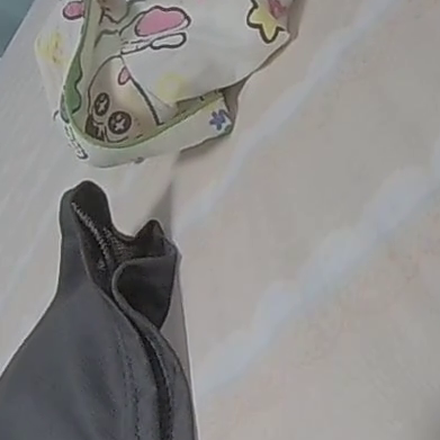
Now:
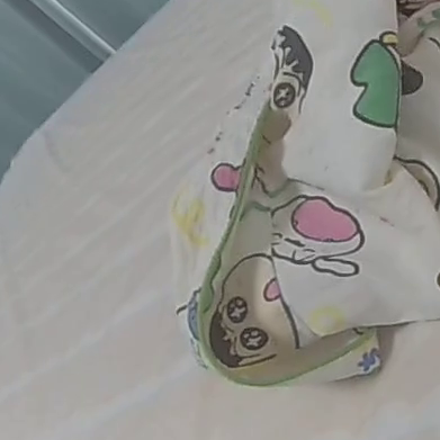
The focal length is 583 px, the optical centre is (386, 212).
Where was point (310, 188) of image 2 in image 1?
[144, 2]
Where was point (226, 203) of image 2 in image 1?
[77, 26]
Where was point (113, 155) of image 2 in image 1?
[16, 125]
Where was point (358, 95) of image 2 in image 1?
out of view
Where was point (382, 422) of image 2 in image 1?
[235, 156]
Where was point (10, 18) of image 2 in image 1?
out of view
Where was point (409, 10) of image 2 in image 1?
out of view
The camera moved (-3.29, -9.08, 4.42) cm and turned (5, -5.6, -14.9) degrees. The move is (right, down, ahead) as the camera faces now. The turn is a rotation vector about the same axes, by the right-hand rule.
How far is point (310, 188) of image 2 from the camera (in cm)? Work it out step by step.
In image 1: (144, 2)
Lens distortion: too large to triangulate
Depth by eye ≈ 22.8 cm
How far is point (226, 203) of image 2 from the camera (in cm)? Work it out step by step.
In image 1: (77, 26)
Lens distortion: too large to triangulate
Depth by eye ≈ 22.0 cm
